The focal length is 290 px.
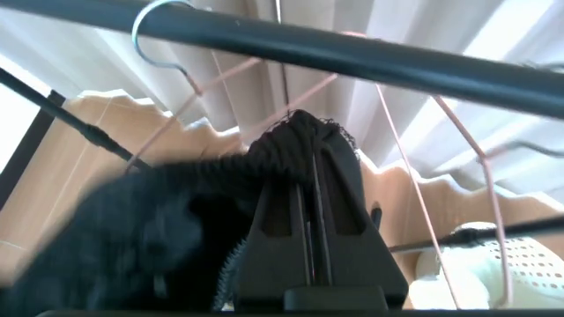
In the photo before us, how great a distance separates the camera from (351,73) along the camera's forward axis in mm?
137

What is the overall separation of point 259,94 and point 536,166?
0.987 m

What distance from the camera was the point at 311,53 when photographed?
0.437ft

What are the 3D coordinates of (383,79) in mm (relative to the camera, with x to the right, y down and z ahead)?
(48, -36, 133)

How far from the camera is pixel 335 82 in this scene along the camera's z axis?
82.7 cm

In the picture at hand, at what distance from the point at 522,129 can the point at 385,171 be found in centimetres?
60.4

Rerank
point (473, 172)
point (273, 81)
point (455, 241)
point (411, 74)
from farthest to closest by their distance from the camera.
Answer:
point (473, 172)
point (273, 81)
point (455, 241)
point (411, 74)

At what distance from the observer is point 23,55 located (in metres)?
1.192

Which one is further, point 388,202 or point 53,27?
point 388,202

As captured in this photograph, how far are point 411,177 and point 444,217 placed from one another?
22.2 cm

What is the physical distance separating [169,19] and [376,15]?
1.764 ft

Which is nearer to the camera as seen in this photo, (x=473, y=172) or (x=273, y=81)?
(x=273, y=81)

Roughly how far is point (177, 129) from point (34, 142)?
0.808m

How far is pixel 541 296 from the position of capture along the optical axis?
95.9 cm

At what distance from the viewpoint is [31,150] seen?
60.54 inches

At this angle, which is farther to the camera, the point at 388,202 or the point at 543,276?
the point at 388,202

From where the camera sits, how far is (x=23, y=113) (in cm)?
147.7

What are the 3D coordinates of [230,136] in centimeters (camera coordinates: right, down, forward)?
(-26.0, -10.3, 146.3)

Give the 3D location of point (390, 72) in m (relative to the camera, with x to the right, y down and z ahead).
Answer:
(0.049, -0.038, 0.127)

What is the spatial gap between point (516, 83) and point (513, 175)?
126.1 cm

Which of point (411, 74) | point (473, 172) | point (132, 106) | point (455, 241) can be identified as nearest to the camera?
point (411, 74)

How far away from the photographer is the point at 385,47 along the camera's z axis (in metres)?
0.127

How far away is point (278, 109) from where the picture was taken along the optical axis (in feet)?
3.099
